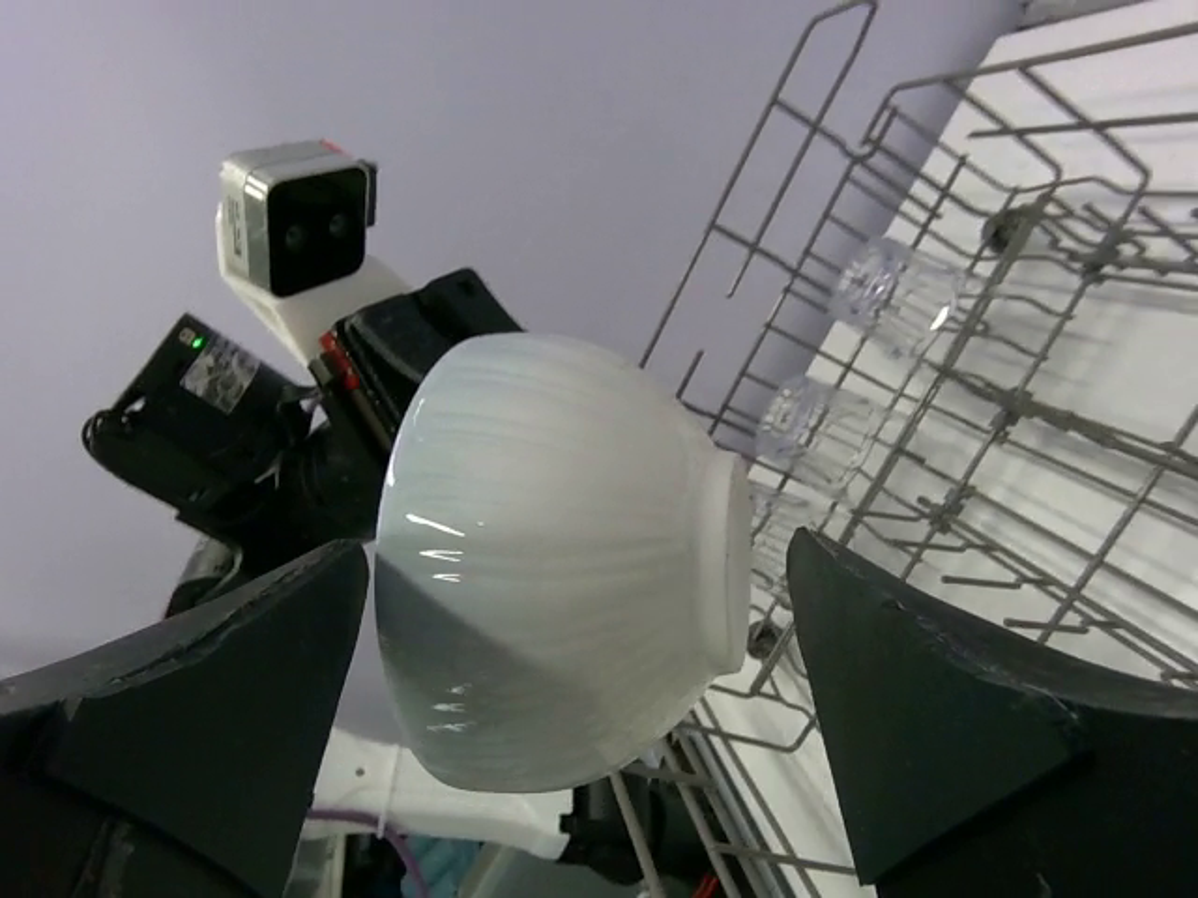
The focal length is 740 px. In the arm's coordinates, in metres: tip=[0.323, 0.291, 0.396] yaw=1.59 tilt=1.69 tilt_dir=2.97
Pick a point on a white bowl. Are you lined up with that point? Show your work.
White bowl: pixel (564, 556)
Where the gripper would land if lowered vertically: (661, 588)
Gap right in the image ≈ -0.002 m
Gap up in the image ≈ -0.002 m
Image right, in the arm's axes = (cos(yaw), sin(yaw)) = (cos(1.59), sin(1.59)) = (-0.019, 1.000)
Image up, in the arm's axes = (-sin(yaw), cos(yaw)) = (-1.000, -0.019)
Move = gap right · image right + gap up · image up = -0.002 · (-0.019, 1.000) + (-0.002) · (-1.000, -0.019) = (0.002, -0.002) m
New position = tip + move = (0.323, 0.291) + (0.002, -0.002) = (0.325, 0.289) m
Distance to move = √(0.002² + (-0.002)²) = 0.003 m
Lined up (within 0.02 m)? 0.003 < 0.02, so yes
